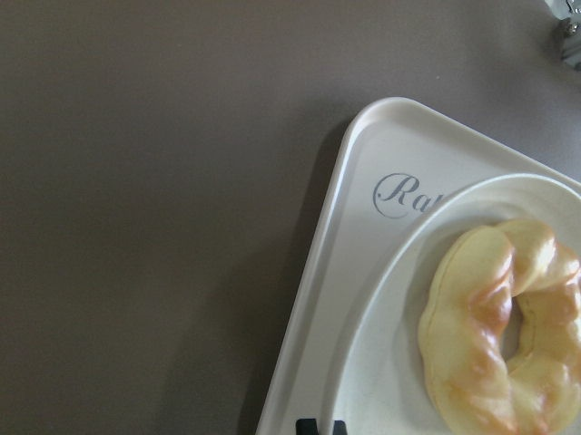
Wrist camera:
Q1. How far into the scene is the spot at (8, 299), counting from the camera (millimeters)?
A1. 179 mm

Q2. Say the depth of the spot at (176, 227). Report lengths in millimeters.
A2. 205 mm

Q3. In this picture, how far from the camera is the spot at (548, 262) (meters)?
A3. 0.201 m

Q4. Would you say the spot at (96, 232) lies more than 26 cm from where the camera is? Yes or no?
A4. No

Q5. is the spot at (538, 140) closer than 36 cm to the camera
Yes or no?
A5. Yes

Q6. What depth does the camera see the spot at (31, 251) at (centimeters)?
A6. 18.3 cm

